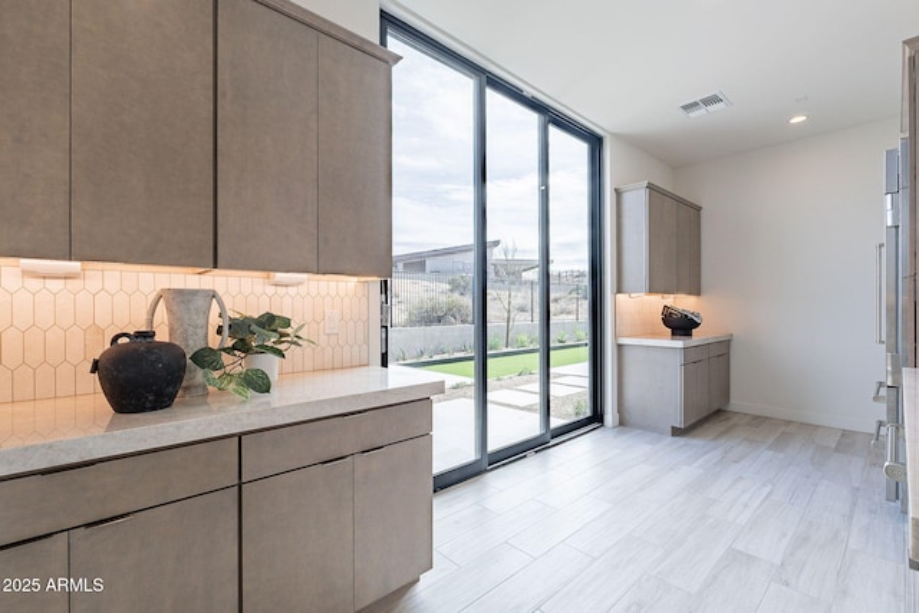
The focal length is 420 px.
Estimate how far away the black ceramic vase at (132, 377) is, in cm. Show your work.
Edge pixels: (89, 370), (185, 370)
True size ≈ 29.6 cm
Size in pixels = 185 - 89 = 96 px
Depth = focal length * true size / size in pixels = 420 * 29.6 / 96 = 129.5 cm
